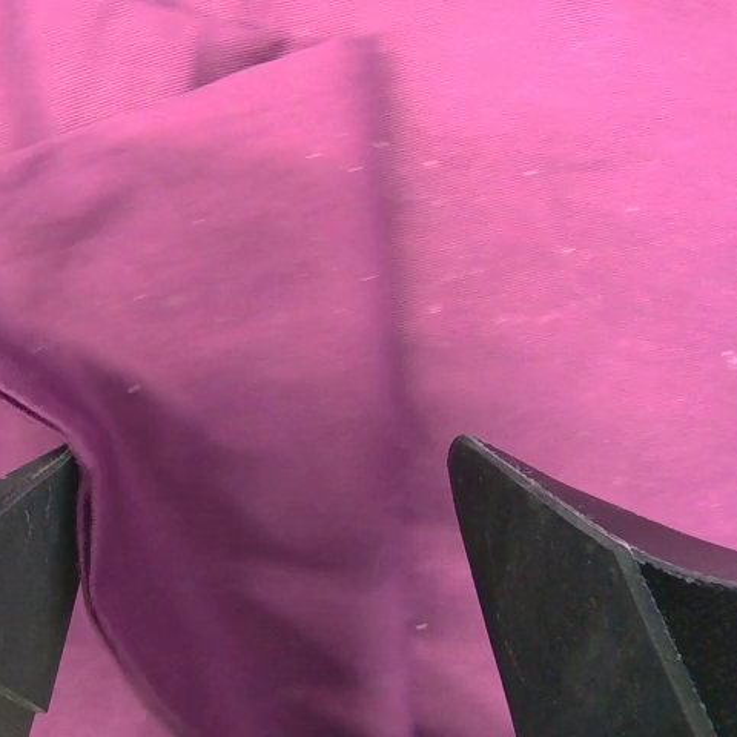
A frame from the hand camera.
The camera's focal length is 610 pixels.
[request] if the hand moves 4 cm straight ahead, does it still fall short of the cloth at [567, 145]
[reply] yep
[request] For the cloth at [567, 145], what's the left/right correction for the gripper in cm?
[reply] 7.5 right
